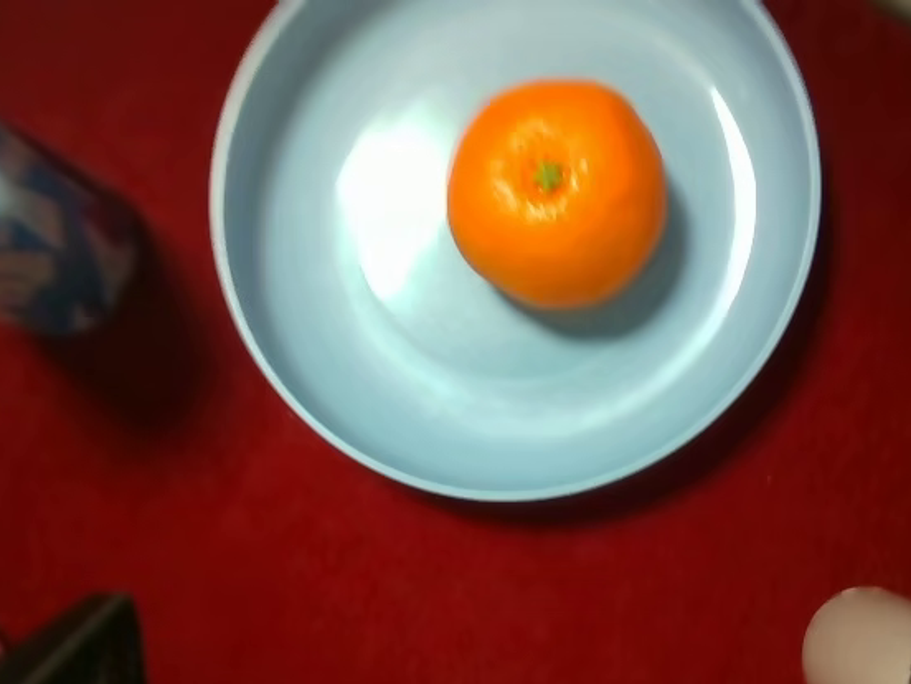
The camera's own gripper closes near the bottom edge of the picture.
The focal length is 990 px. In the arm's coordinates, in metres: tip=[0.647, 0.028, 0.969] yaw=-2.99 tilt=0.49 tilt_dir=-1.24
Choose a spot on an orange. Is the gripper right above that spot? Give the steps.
Orange: at (558, 199)
Where the gripper would land: (561, 543)
Gap right in the image ≈ 0.002 m
Gap up in the image ≈ 0.112 m
Image right, in the arm's axes = (cos(yaw), sin(yaw)) = (cos(-2.99), sin(-2.99)) = (-0.989, -0.151)
Image up, in the arm's axes = (-sin(yaw), cos(yaw)) = (0.151, -0.989)
Move = gap right * image right + gap up * image up = 0.002 * (-0.989, -0.151) + 0.112 * (0.151, -0.989) = (0.015, -0.111) m
Target = tip + move = (0.647, 0.028) + (0.015, -0.111) = (0.662, -0.083) m
Distance to move = sqrt(0.015^2 + (-0.111)^2) = 0.112 m
Lined up (within 0.02 m)? 0.112 >= 0.02, so no
